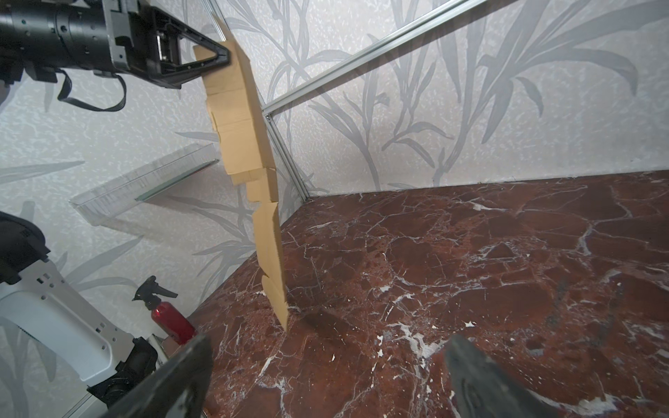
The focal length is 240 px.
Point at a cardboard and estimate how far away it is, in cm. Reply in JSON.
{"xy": [233, 103], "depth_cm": 30.2}
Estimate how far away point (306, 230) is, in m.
0.830
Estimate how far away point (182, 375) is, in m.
0.075
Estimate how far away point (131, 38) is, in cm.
23.2
